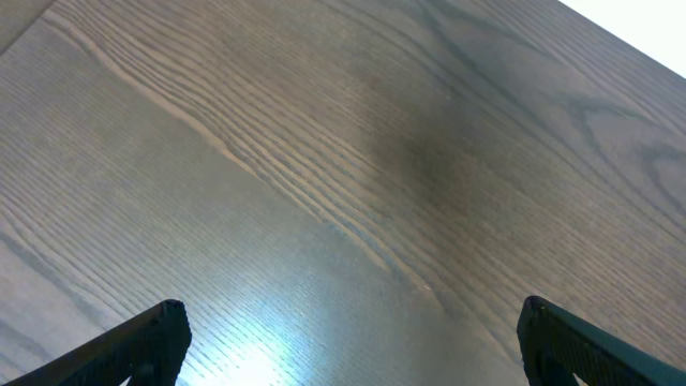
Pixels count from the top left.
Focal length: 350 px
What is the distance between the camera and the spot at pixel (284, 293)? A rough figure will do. Roughly 33 cm from the viewpoint.
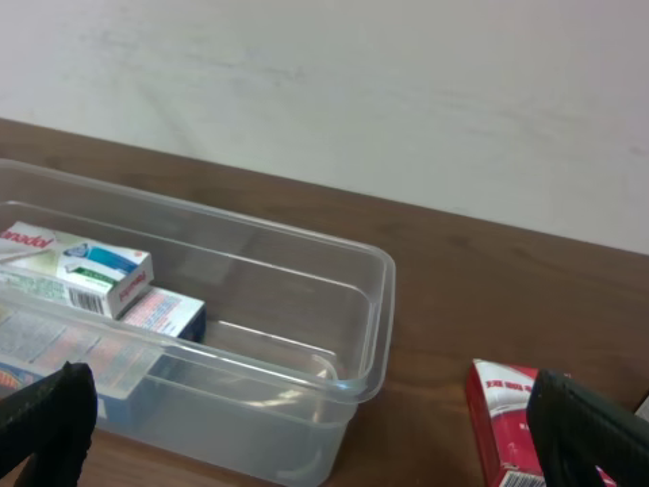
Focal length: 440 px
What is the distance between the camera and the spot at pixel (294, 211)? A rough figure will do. Roughly 54 cm from the viewpoint.
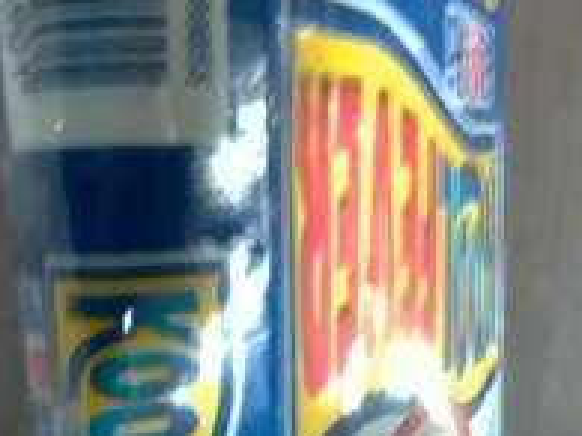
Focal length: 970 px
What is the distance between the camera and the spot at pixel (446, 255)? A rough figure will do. Roughly 11 cm from the viewpoint.
